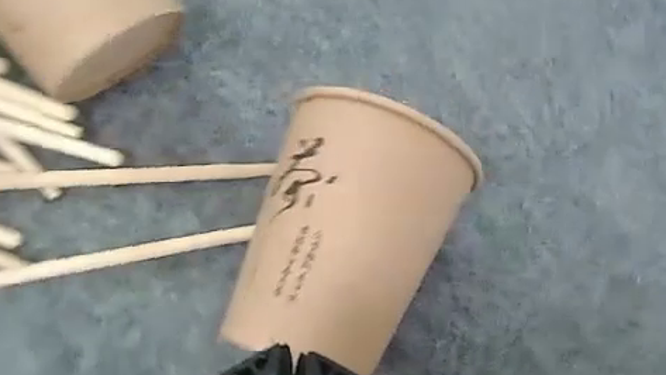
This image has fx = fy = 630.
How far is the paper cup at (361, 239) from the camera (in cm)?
21.2
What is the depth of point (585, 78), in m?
0.320
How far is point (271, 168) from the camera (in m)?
0.252
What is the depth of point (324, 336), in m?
0.195
